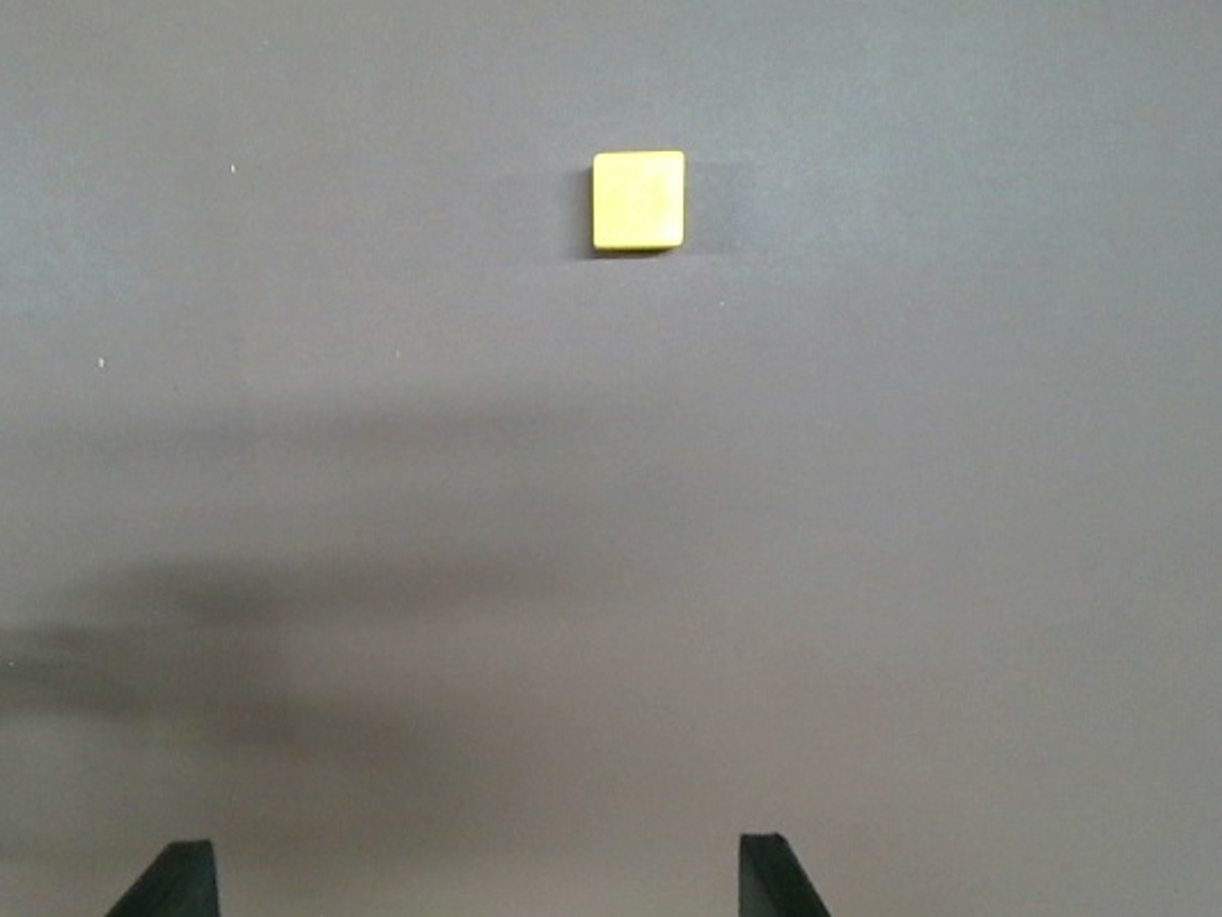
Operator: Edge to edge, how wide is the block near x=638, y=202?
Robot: 5.0 cm
